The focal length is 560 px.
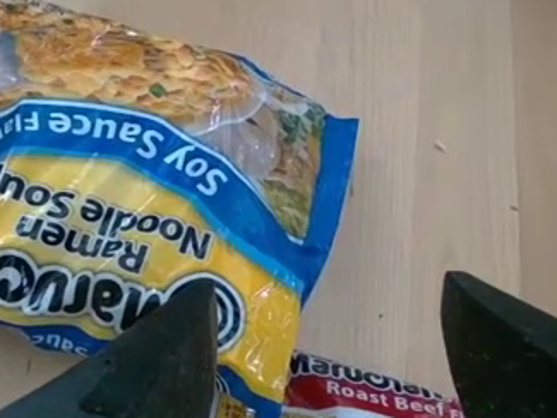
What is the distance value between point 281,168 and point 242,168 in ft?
0.050

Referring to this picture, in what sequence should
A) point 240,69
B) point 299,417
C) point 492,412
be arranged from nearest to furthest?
point 492,412 → point 299,417 → point 240,69

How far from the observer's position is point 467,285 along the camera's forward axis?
0.100 m

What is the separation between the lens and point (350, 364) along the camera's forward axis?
20.0cm

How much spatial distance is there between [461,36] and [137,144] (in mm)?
175

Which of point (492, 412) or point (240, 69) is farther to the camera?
point (240, 69)

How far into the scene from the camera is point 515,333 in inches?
3.15

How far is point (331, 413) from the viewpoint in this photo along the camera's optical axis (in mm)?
171

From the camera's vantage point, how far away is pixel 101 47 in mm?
182

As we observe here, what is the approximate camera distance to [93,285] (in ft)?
0.501

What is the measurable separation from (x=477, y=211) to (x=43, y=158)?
169 mm

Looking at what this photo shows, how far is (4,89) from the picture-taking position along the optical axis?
6.60 inches

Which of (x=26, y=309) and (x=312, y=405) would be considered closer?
(x=26, y=309)

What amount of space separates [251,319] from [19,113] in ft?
0.298

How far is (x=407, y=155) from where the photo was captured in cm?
23.7

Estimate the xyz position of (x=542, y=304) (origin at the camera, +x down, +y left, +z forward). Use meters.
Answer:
(0.038, -0.107, 0.226)

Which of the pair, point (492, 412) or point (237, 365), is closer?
point (492, 412)

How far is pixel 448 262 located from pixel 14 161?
0.528ft

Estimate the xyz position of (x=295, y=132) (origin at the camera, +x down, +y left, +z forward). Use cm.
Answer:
(-2.6, -0.6, 19.3)

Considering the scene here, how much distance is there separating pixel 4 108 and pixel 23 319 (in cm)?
6.3

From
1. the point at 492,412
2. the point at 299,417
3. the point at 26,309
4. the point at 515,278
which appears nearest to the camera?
the point at 492,412

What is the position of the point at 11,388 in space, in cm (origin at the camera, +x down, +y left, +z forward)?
(5.6, 8.4, 17.3)

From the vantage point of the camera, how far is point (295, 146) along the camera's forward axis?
0.628 ft
